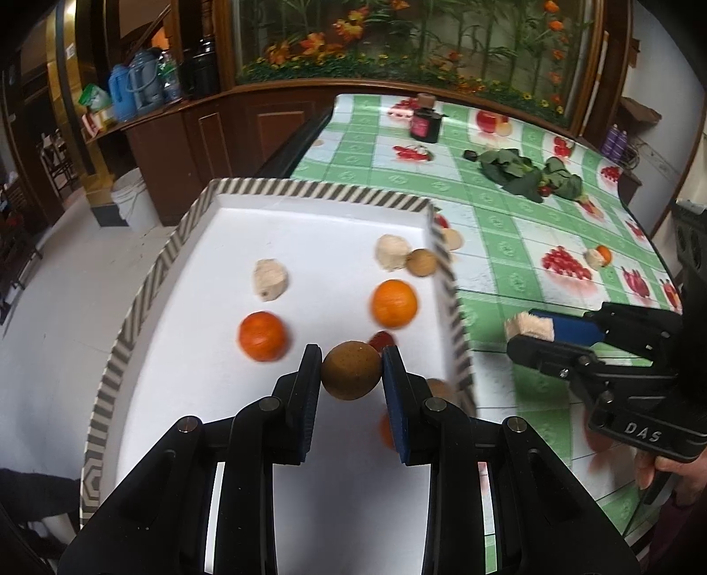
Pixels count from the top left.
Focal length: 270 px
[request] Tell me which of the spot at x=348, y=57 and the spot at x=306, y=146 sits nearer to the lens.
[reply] The spot at x=306, y=146
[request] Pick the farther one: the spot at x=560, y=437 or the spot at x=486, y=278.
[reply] The spot at x=486, y=278
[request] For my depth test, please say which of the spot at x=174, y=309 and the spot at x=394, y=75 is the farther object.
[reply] The spot at x=394, y=75
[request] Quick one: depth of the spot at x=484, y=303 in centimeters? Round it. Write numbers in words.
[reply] Twenty-two centimetres
